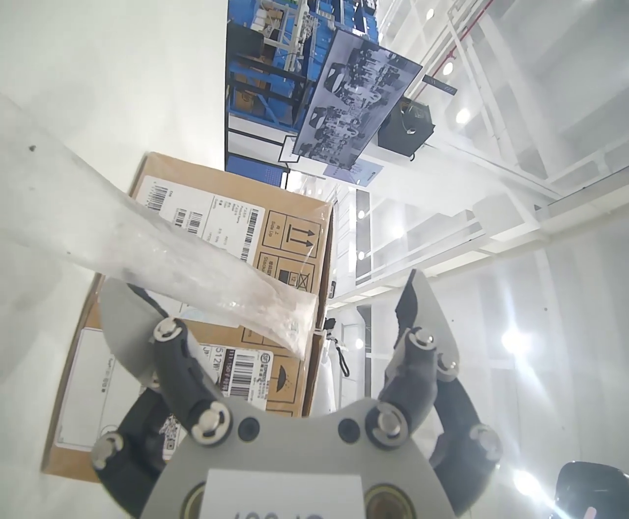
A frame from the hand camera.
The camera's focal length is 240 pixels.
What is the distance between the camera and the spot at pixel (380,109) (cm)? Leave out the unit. 234.9
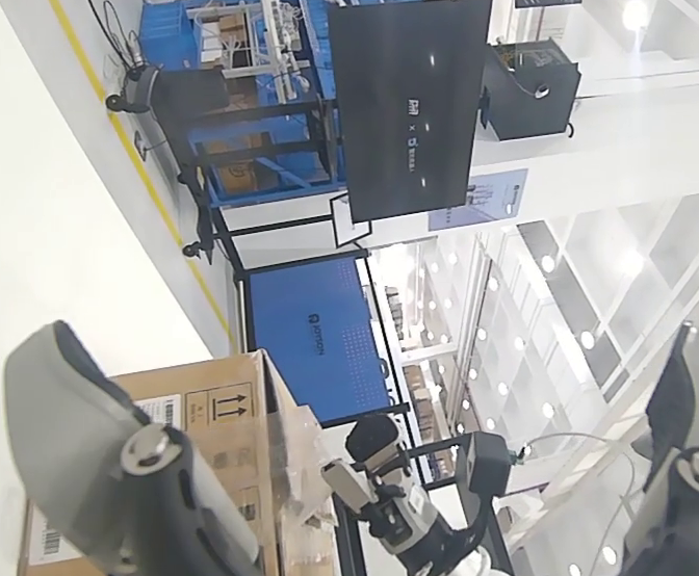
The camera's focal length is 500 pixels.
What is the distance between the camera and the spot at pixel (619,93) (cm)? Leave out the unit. 389.8
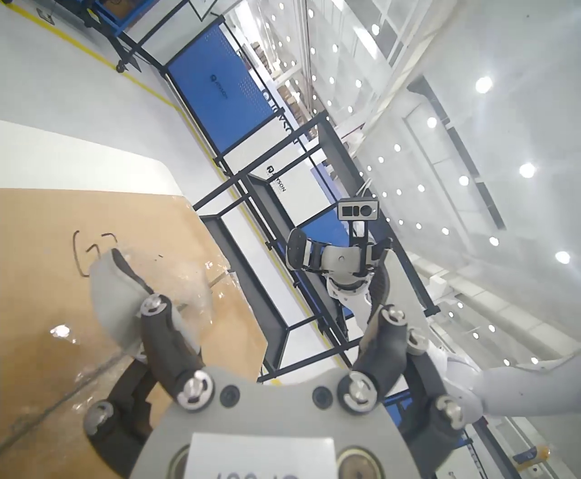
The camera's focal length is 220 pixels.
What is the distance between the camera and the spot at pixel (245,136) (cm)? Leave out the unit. 293.0
